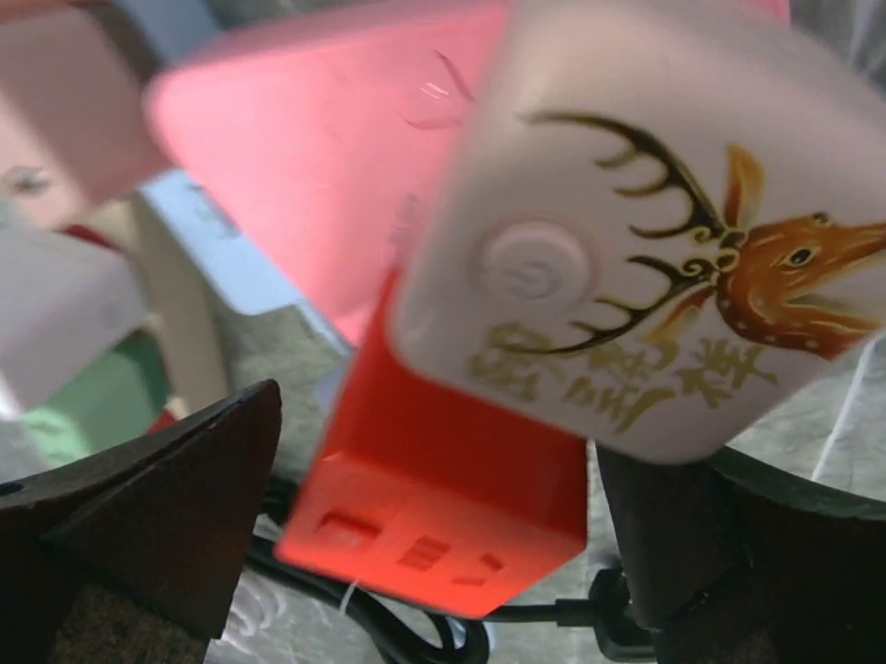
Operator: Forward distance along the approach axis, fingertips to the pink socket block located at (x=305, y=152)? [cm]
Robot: 3.0 centimeters
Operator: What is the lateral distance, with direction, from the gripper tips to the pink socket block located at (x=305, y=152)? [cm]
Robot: Left: 2.9 centimeters
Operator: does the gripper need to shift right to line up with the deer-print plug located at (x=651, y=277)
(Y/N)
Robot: Y
